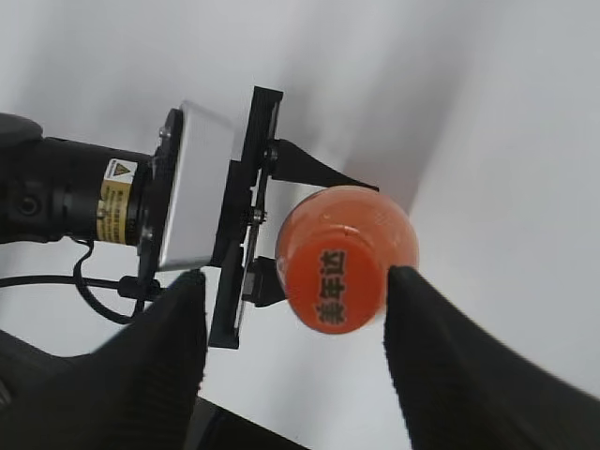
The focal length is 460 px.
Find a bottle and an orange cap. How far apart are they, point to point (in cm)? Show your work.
Bottle: pixel (342, 238), depth ≈ 13.5 cm
Orange cap: pixel (334, 274), depth ≈ 13.3 cm
Difference in the image plane ≈ 1.1 cm
Depth difference = 13.5 - 13.3 = 0.2 cm
Total distance = √(difference in the image plane² + depth difference²) = √(1.1² + 0.2²) = 1.1 cm
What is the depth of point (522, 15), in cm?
34.3
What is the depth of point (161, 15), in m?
0.400
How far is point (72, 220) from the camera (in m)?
0.252
